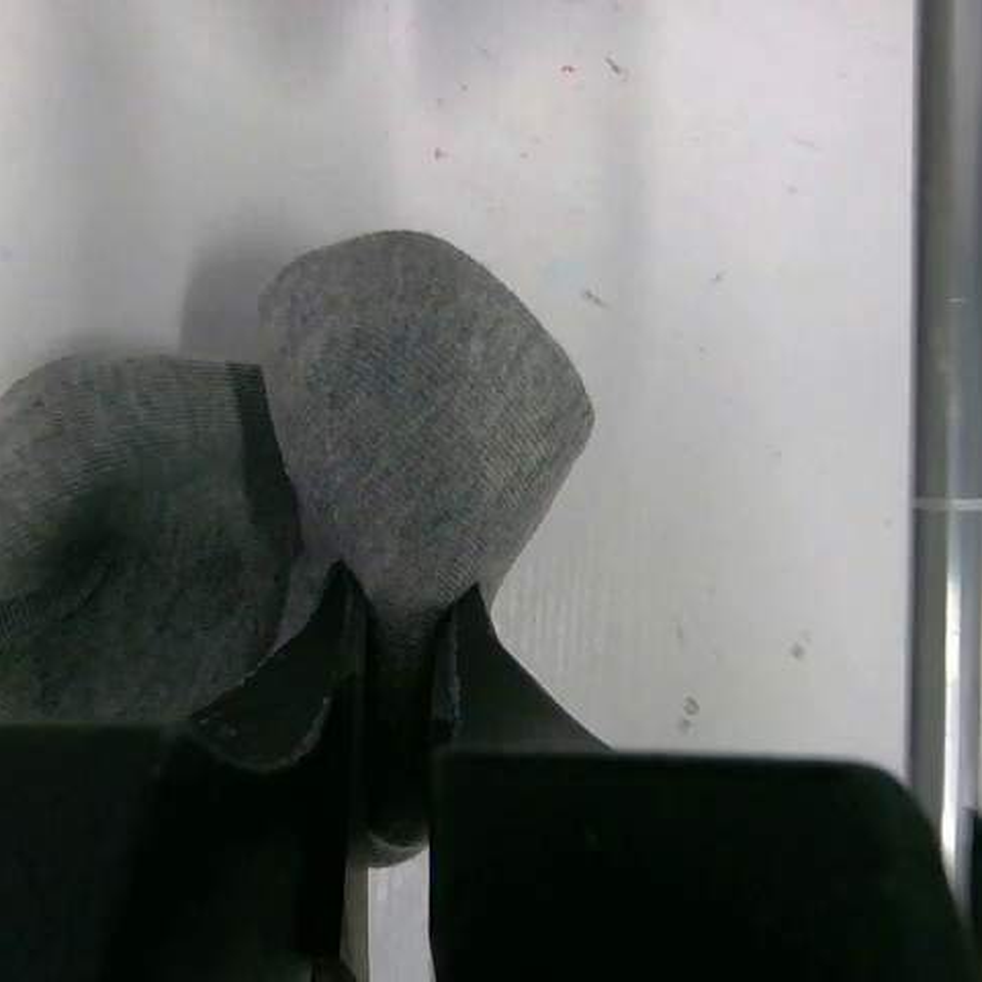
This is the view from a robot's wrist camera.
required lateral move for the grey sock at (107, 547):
Left.
